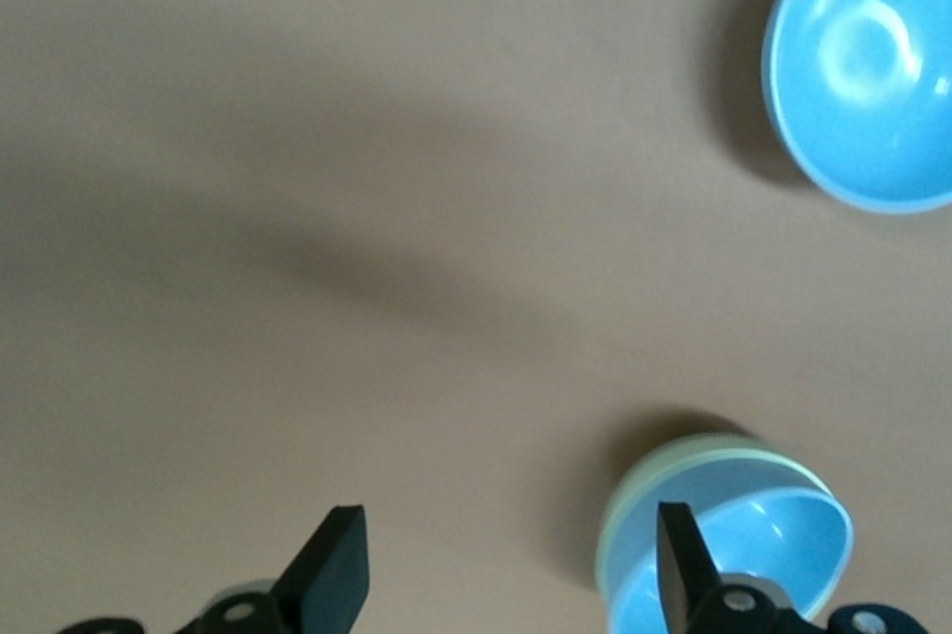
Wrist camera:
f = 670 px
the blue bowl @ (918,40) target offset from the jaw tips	0.183 m to the right, 0.162 m up, 0.166 m forward
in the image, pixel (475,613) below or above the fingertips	below
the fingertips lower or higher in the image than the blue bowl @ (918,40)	lower
